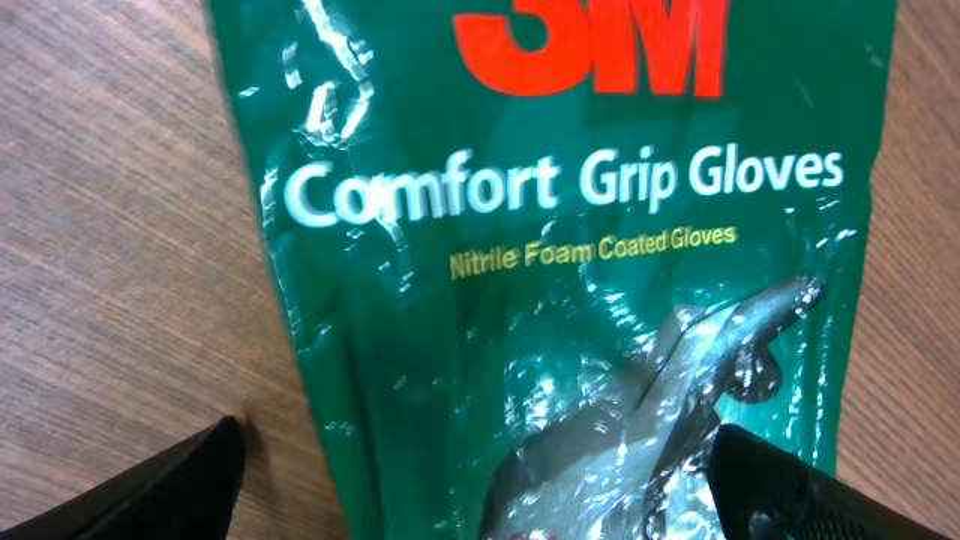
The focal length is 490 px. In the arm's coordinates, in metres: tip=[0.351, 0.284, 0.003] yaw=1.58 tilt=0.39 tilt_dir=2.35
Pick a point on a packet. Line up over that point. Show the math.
Packet: pixel (561, 173)
Spot straight below the gripper: (464, 428)
Offset right in the picture ≈ 0.020 m
Offset up in the picture ≈ 0.053 m
Picture right, in the arm's axes = (cos(yaw), sin(yaw)) = (cos(1.58), sin(1.58)) = (-0.009, 1.000)
Picture up, in the arm's axes = (-sin(yaw), cos(yaw)) = (-1.000, -0.009)
Move = offset right × picture right + offset up × picture up = 0.020 × (-0.009, 1.000) + 0.053 × (-1.000, -0.009) = (-0.053, 0.020) m
Target = tip + move = (0.351, 0.284) + (-0.053, 0.020) = (0.298, 0.304) m
Distance to move = √((-0.053)² + 0.020²) = 0.057 m
Lined up before the move (within 0.02 m)? 0.057 ≥ 0.02, so no
